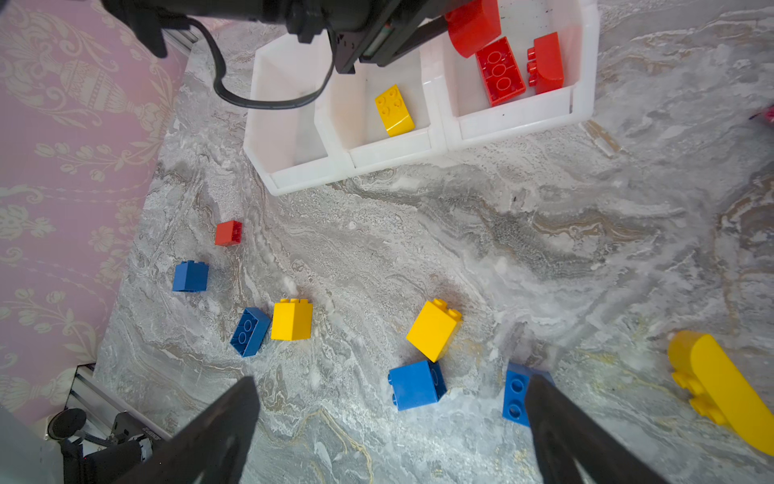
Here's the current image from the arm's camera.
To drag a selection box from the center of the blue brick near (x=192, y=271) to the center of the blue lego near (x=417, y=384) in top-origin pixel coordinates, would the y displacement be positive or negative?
positive

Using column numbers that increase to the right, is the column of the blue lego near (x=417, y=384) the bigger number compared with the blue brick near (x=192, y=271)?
yes

